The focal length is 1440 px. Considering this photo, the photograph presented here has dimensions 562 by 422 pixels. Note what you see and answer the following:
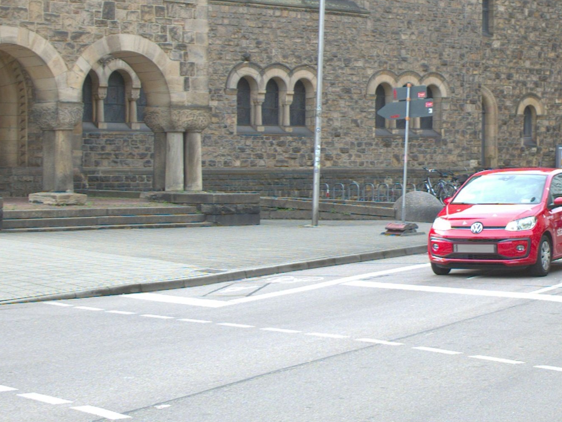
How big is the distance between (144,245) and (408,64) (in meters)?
21.9

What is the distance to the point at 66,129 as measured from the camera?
97.9 ft

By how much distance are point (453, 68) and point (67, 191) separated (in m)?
19.4

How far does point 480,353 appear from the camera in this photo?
11798 millimetres

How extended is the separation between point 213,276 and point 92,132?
17.2 meters

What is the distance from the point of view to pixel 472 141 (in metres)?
46.6

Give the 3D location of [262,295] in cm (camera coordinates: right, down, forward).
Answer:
(-23, 103, 1780)

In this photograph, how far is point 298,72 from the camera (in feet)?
138

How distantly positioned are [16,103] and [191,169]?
5.83m

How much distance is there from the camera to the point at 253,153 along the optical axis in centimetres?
4108

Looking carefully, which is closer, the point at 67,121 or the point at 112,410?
the point at 112,410

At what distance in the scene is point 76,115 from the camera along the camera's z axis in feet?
96.5

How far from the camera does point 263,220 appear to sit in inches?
1192

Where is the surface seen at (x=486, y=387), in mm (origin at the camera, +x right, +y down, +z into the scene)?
(1420, 1210, 9973)

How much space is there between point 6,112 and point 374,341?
77.9ft

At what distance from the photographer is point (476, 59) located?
1832 inches

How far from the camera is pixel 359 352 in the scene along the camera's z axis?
11808 mm

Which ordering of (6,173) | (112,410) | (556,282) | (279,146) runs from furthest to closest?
(279,146) → (6,173) → (556,282) → (112,410)

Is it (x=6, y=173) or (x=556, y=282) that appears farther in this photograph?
(x=6, y=173)

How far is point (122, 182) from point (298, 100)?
6.60 m

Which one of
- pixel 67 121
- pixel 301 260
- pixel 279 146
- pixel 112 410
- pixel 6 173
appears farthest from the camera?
pixel 279 146

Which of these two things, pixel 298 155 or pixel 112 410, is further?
pixel 298 155

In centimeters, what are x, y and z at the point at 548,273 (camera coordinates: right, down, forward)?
(362, 84, 1948)
